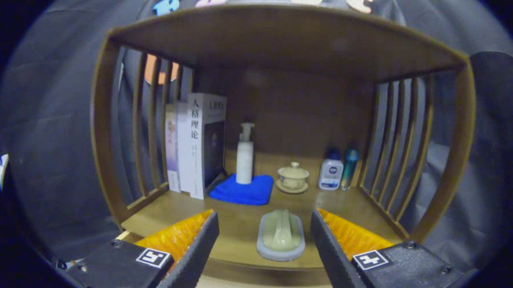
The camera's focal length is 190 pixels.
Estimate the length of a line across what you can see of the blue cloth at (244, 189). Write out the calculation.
True size ≈ 13.9 cm
Edge pixels: (214, 188), (271, 190)
Apparent size = √((271 - 214)² + (190 - 188)²) = 57 px
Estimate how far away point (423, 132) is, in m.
0.251
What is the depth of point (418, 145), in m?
0.714
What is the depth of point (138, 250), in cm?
6.4
